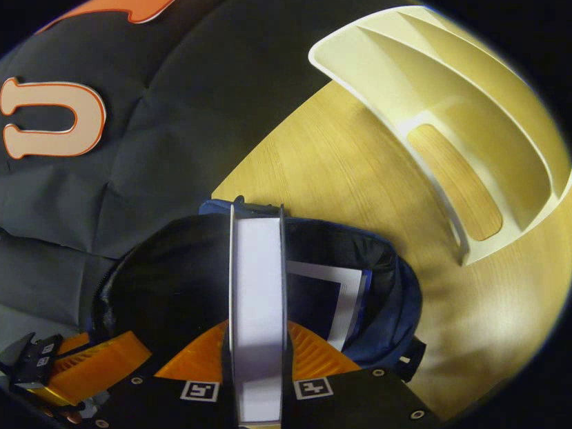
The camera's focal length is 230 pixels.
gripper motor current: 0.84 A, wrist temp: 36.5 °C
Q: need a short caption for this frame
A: A gripper holds a thin white item over an open dark blue bag.
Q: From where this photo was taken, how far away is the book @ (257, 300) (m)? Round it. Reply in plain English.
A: Roughly 0.11 m from the viewpoint.
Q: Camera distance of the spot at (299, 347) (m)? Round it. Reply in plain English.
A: That's 0.10 m.
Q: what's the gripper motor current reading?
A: 0.84 A
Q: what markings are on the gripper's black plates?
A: black-and-white square tags
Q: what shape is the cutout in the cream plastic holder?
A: a rounded rectangle
